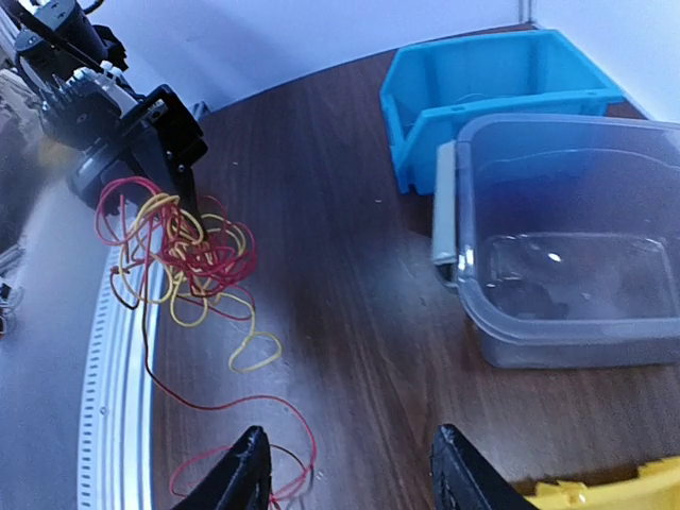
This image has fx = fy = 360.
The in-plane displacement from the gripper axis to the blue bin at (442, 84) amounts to 4.6 inches right and 4.6 inches up.
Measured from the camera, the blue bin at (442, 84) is 15.8 inches away.
